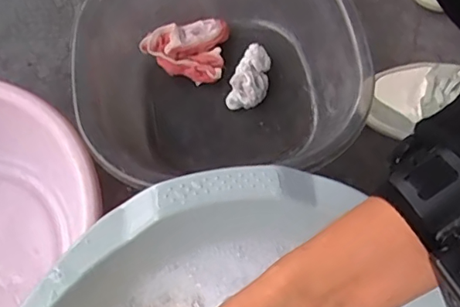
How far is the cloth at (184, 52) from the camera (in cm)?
63.6
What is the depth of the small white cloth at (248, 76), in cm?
61.8
